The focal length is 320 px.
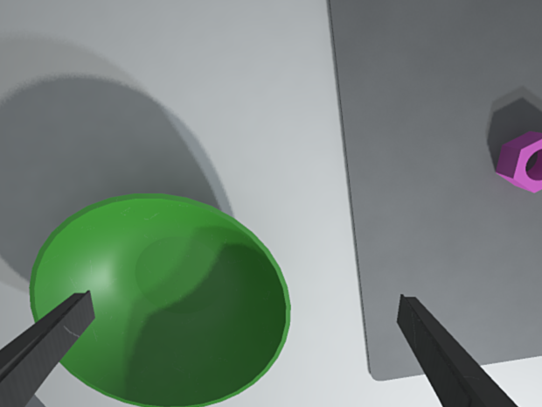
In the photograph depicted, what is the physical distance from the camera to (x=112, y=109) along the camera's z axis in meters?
0.20

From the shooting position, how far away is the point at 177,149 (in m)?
0.21

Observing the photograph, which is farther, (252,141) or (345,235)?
(345,235)

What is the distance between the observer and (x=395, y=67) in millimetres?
199

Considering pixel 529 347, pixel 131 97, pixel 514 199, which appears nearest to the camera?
pixel 131 97

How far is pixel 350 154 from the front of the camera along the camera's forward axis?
0.22 meters

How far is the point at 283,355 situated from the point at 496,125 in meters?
0.23

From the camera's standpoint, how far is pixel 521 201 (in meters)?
0.23

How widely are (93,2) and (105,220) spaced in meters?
0.13

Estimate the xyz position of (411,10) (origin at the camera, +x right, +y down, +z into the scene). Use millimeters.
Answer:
(81, -112, 189)

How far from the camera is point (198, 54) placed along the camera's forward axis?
7.71 inches

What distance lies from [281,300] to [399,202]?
0.349 feet

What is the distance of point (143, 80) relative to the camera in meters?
0.20

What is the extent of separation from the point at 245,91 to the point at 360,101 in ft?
0.24

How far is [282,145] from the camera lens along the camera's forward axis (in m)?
0.21

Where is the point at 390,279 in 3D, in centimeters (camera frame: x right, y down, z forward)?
(9.1, 5.8, 24.8)

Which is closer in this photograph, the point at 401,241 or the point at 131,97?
the point at 131,97
